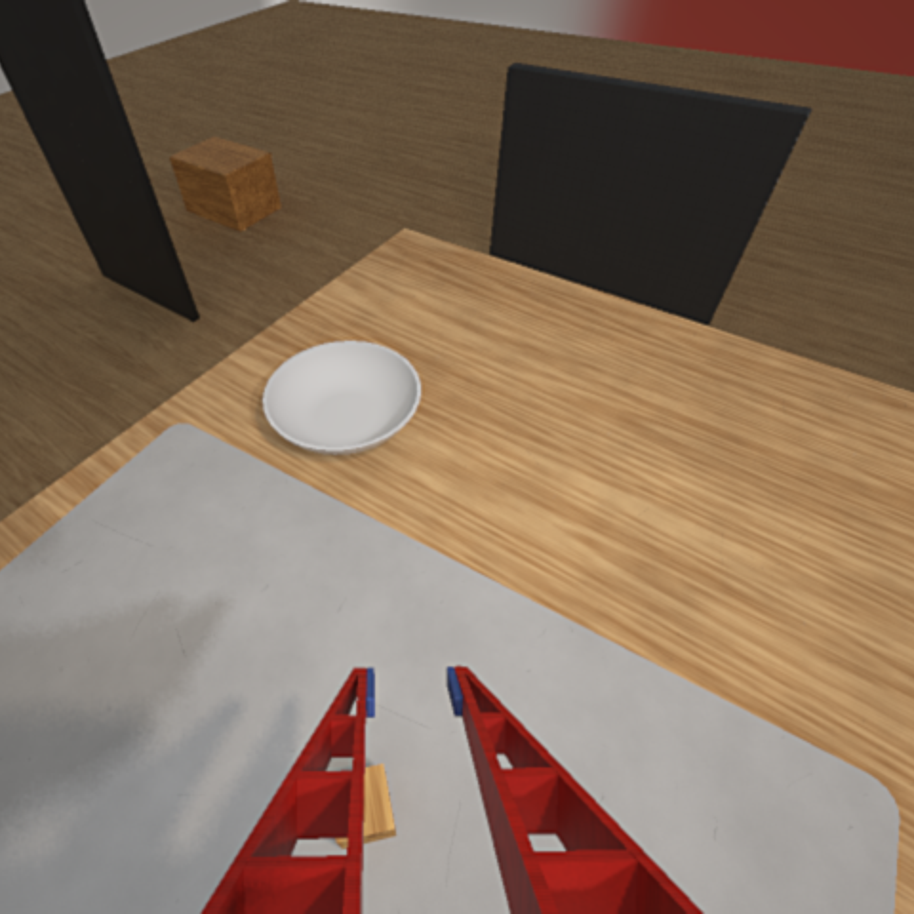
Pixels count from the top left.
- To have my jaws aim straight at the block, which way in my camera view: up or down?
= down
- To have my jaws aim straight at the bowl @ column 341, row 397, which way in my camera view: up or down?
= up
- To have my jaws aim straight at point column 785, row 838, which way in my camera view: up or down?
= down
